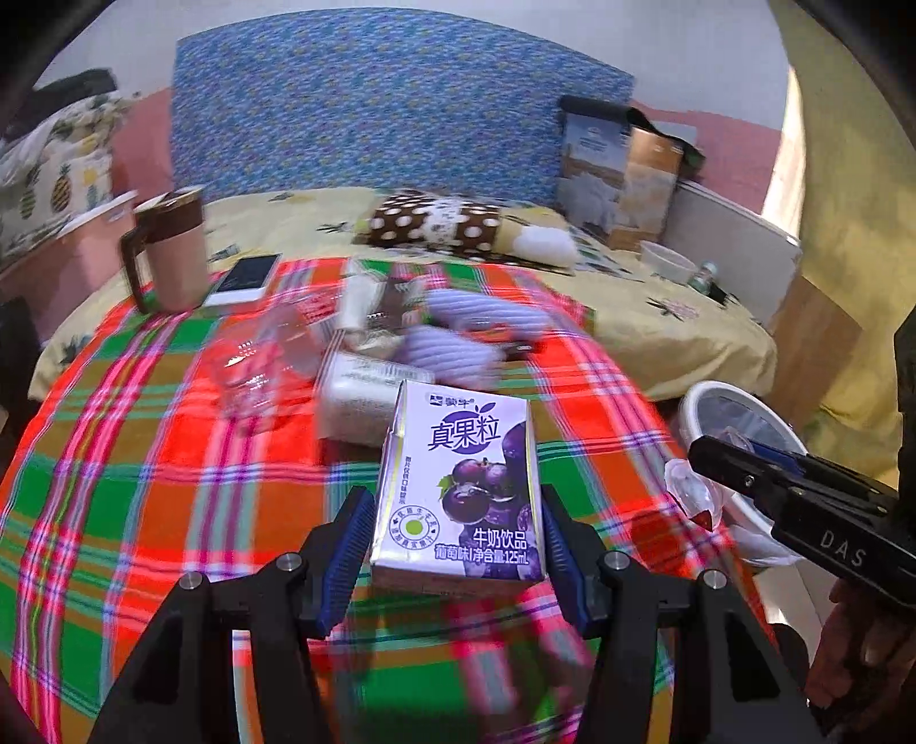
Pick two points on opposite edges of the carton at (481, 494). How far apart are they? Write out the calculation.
True span: about 5.0 cm
Edge pixels: (379, 482), (540, 501)
Apparent span = sqrt((540 - 379)^2 + (501 - 482)^2) = 162 px
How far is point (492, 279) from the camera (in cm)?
42.1
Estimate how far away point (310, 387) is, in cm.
24.3
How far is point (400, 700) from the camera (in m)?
0.11
